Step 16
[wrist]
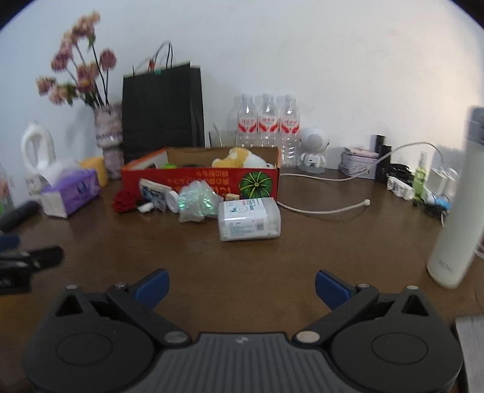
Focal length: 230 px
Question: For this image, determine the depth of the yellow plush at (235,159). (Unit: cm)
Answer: 49.8

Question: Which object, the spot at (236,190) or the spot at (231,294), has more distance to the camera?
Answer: spot at (236,190)

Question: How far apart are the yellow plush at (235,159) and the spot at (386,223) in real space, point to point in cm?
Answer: 35.0

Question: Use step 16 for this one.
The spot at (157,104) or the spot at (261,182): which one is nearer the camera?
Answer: spot at (261,182)

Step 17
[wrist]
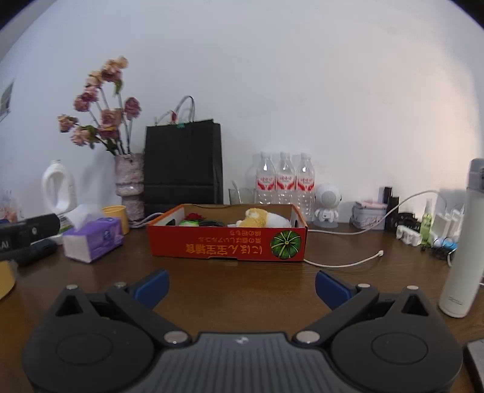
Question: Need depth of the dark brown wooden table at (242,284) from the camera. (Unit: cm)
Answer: 36.8

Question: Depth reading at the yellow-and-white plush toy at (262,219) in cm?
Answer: 54.2

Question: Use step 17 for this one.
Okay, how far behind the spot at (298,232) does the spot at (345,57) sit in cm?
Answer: 17.1

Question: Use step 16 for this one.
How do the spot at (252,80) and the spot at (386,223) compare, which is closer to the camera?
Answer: spot at (386,223)

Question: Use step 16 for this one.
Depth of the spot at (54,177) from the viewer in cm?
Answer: 36.7

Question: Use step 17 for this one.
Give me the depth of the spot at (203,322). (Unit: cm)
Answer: 27.1

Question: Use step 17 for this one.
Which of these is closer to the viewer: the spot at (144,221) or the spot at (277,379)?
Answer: spot at (277,379)

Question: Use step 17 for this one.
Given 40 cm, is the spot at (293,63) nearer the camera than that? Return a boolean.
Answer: false

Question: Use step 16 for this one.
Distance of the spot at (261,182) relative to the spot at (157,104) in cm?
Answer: 44.2

